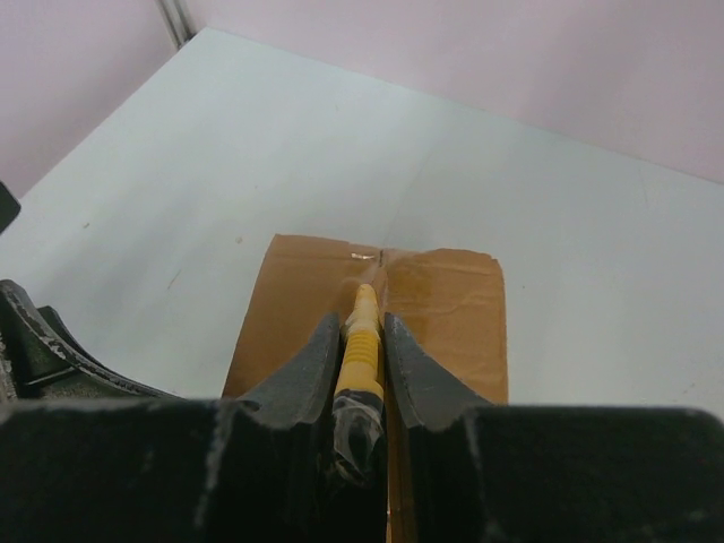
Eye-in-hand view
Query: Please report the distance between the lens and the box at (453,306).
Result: 9.0in
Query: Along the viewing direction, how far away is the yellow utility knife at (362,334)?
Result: 4.8in
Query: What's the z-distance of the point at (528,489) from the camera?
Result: 1.2in
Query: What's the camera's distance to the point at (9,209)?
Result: 8.5in
